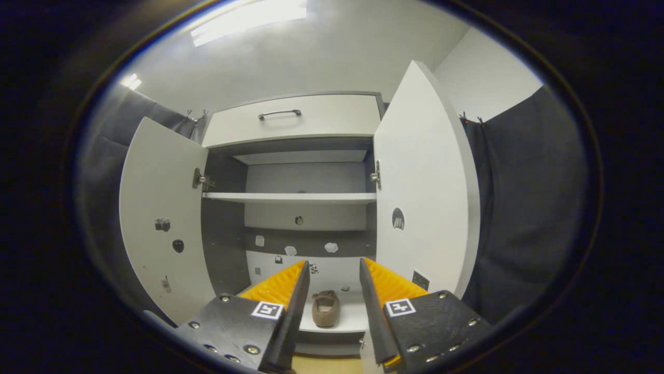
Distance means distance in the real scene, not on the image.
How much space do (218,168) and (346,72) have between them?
1477 mm

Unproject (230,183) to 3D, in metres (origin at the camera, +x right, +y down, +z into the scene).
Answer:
(-0.366, -0.030, 0.513)

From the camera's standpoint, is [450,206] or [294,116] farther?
[294,116]

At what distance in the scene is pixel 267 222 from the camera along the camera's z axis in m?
0.62

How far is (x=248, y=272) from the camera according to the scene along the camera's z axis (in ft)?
1.91

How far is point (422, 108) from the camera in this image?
13.5cm

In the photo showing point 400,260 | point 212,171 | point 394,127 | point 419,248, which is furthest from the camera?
point 212,171

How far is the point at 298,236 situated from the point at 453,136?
0.61 meters

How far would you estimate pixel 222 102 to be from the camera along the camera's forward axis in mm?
1158

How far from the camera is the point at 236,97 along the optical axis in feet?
3.90

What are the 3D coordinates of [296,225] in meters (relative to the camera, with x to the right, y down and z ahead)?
(-0.140, 0.149, 0.614)

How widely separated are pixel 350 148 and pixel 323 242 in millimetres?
398

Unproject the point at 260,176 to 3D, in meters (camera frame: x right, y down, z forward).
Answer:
(-0.295, -0.065, 0.630)

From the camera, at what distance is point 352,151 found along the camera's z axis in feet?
1.56

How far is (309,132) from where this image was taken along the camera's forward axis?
356mm

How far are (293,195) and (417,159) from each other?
0.903 feet

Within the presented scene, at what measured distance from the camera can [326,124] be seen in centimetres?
35.9

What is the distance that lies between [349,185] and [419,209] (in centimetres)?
46.0

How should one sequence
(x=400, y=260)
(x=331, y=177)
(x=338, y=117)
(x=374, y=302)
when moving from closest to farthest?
1. (x=374, y=302)
2. (x=400, y=260)
3. (x=338, y=117)
4. (x=331, y=177)

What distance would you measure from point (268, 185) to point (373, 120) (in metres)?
0.47

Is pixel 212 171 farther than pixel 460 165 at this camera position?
Yes

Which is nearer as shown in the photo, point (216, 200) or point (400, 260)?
point (400, 260)

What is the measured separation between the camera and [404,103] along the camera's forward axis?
0.567ft
